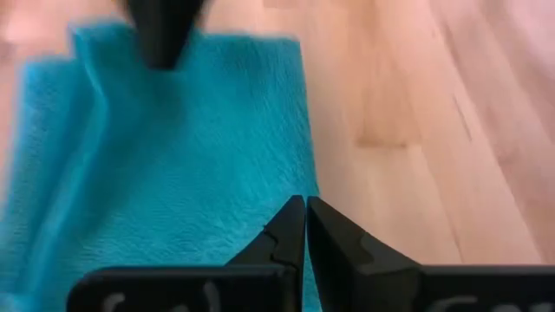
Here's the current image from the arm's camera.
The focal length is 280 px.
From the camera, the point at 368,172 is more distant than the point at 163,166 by 2.4 cm.
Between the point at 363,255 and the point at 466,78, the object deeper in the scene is the point at 466,78.
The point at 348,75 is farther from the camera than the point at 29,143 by 5.5 cm.
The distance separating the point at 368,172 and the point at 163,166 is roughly 11.3 cm.
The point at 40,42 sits 18.2 cm from the camera.
